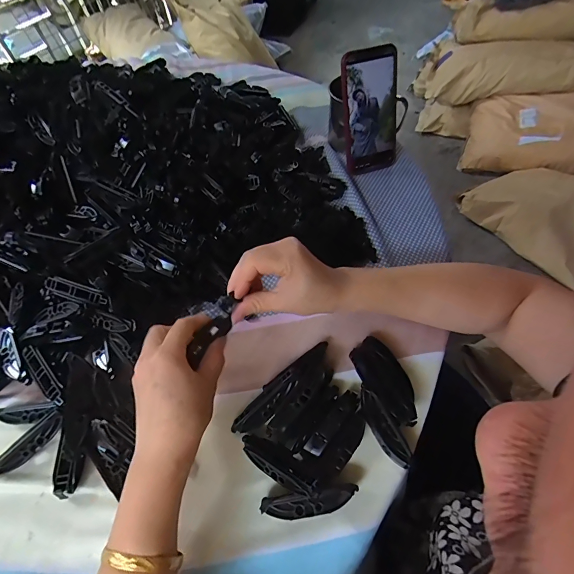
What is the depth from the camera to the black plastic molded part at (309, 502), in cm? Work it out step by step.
Edges: (259, 507), (358, 490)
True size across the line of sight: about 8.2 cm
Size in the image = sqrt((358 - 259)^2 + (507 - 490)^2) = 100 px
Focal length: about 360 px
Distance = focal length * true size / size in the image = 360 * 8.2 / 100 = 29.5 cm
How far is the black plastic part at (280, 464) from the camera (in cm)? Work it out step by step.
Edges: (243, 436), (314, 491)
True size across the line of sight: about 7.7 cm
Size in the image = sqrt((314 - 243)^2 + (491 - 436)^2) = 90 px
Distance = focal length * true size / size in the image = 360 * 7.7 / 90 = 30.8 cm
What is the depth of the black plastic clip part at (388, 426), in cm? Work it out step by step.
Edges: (361, 386), (408, 467)
True size across the line of sight: about 8.6 cm
Size in the image = sqrt((408 - 361)^2 + (467 - 386)^2) = 94 px
Distance = focal length * true size / size in the image = 360 * 8.6 / 94 = 32.9 cm
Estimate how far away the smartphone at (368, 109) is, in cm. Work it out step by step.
Edges: (369, 47), (368, 172)
True size across the line of sight: about 17.1 cm
Size in the image = sqrt((369 - 368)^2 + (172 - 47)^2) = 125 px
Distance = focal length * true size / size in the image = 360 * 17.1 / 125 = 49.2 cm
